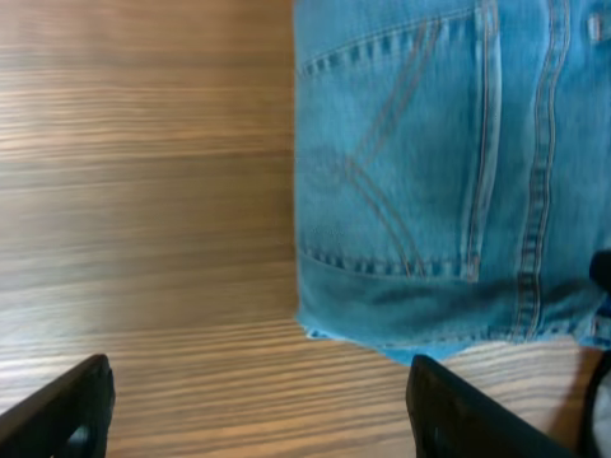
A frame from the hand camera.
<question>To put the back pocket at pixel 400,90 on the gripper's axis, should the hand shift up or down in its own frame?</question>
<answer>Up.</answer>
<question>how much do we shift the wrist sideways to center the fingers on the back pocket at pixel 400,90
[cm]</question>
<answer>Right: 7.9cm.</answer>
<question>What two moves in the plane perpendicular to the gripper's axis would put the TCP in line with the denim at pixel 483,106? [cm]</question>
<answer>Right: 12.7cm; up: 3.2cm.</answer>
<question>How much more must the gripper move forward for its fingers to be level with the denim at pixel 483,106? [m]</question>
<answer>Approximately 0.174m.</answer>
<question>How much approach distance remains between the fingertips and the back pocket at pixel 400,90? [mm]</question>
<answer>Approximately 177mm.</answer>
